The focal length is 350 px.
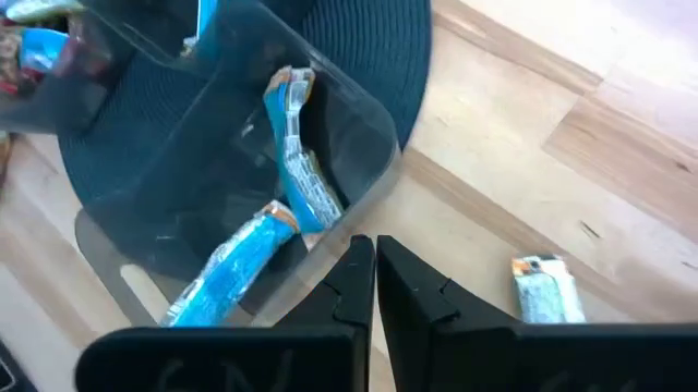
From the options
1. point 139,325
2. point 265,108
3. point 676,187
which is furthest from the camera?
point 139,325

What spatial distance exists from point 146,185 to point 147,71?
106mm

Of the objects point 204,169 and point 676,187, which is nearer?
point 676,187

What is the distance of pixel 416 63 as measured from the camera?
25.1 centimetres

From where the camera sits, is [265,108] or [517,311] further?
[265,108]

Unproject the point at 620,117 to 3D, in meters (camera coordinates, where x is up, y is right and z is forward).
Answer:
(0.047, 0.165, 0.213)

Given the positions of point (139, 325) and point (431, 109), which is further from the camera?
point (139, 325)

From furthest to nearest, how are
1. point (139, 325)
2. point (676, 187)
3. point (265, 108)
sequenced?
point (139, 325), point (265, 108), point (676, 187)

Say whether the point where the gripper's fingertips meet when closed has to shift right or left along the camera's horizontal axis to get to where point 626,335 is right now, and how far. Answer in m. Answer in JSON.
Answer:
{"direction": "right", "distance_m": 0.017}

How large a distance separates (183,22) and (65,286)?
0.922ft

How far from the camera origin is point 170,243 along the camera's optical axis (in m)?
0.306

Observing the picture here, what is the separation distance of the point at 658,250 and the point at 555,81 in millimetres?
118

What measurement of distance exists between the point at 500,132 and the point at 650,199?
0.093 meters

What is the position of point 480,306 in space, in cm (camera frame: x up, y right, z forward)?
(-2.1, 2.4, 6.5)

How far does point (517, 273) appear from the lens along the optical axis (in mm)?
219

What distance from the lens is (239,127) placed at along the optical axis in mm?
291

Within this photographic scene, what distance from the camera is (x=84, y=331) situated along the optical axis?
13.31 inches

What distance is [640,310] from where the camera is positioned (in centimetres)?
20.6

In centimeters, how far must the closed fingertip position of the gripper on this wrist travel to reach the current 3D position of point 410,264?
2.5

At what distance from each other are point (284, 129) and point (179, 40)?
0.496ft

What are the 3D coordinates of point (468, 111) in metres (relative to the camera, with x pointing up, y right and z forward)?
(0.056, 0.082, 0.241)

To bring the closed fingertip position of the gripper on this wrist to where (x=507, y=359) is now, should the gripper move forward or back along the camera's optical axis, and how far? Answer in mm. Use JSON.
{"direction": "back", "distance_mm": 70}

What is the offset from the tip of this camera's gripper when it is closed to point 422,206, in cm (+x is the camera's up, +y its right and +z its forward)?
(1.0, 4.2, 13.8)

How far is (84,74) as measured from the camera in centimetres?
30.7

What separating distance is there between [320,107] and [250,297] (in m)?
0.159

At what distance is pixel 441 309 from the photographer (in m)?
0.063

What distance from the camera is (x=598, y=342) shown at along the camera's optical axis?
0.113 feet
